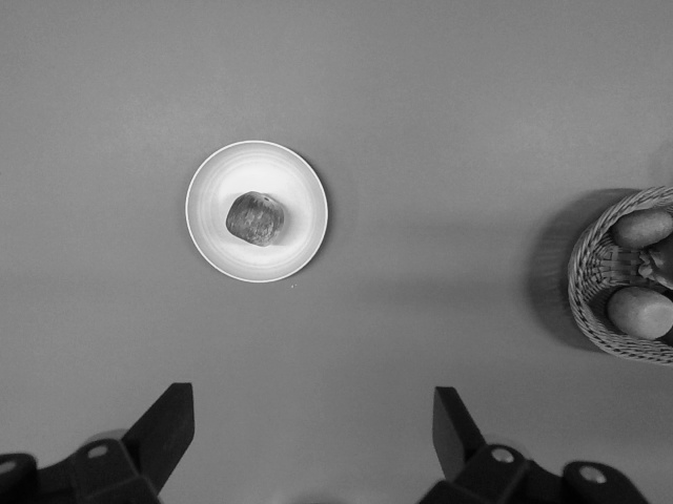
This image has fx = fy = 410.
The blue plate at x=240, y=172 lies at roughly 22.6 inches from the camera.
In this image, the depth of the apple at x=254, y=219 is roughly 20.5 inches.
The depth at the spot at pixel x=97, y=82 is 22.0 inches.
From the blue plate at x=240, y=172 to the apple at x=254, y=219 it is 3.8 inches.
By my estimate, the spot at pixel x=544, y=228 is 23.3 inches from the camera.
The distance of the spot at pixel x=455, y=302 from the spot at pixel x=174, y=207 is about 17.3 inches.
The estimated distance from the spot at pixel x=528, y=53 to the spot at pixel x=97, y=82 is 23.3 inches.
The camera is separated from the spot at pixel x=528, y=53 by 21.5 inches.
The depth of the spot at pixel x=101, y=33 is 21.5 inches.
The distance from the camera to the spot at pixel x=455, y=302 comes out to 24.2 inches.
